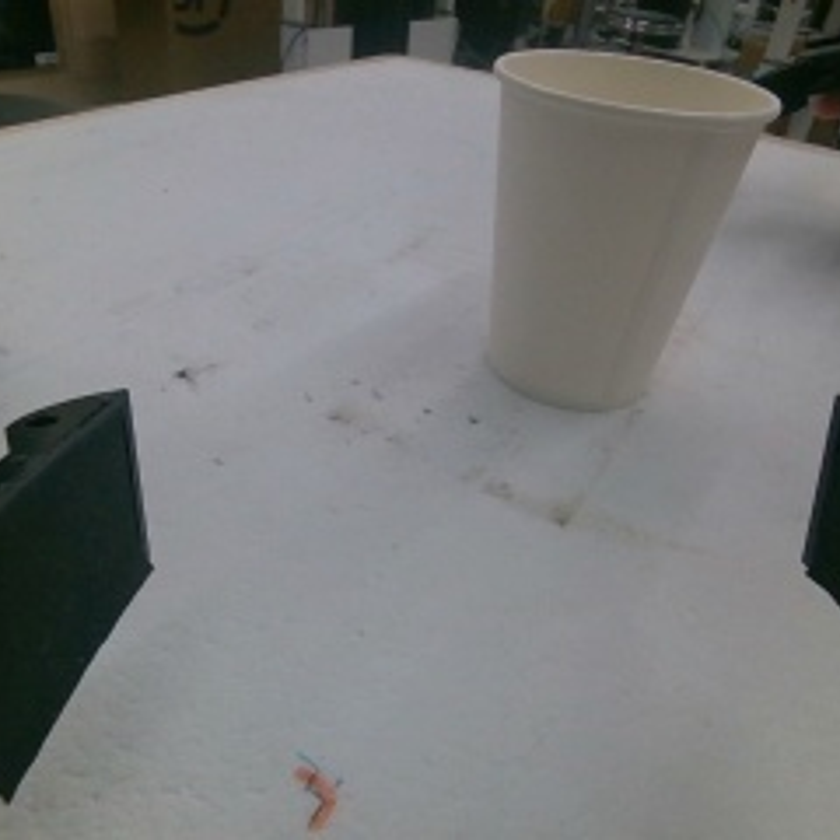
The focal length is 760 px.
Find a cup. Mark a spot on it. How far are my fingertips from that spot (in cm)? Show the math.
Where the fingertips would meet: pixel (471, 470), depth: about 11.4 cm
Cup: pixel (631, 131), depth: about 17.9 cm
Forward = object depth - fingertip depth = 17.9 - 11.4 = 6.5 cm
Right of the fingertips: about 4.4 cm
Down from the fingertips: about -7.6 cm
Distance = sqrt(forward^2 + right^2 + down^2) = sqrt(6.5^2 + 4.4^2 + (-7.6)^2) = 10.9 cm
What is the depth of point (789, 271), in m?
0.350
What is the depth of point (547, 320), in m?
0.220
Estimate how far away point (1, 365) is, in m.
0.226
